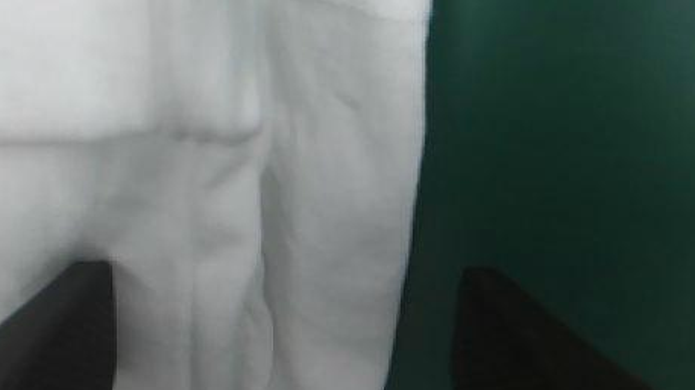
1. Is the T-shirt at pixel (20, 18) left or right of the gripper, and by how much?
About 1.4 in to the left.
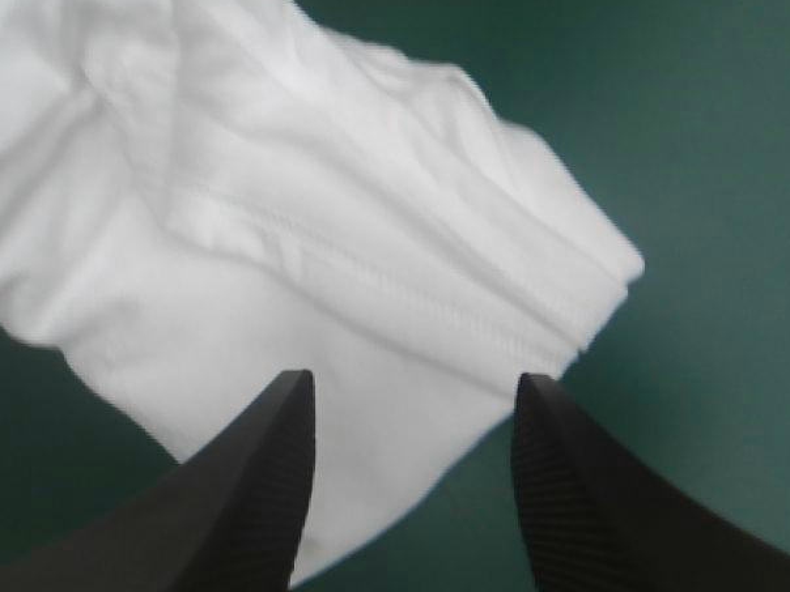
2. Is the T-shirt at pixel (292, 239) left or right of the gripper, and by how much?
About 1.6 in to the left.
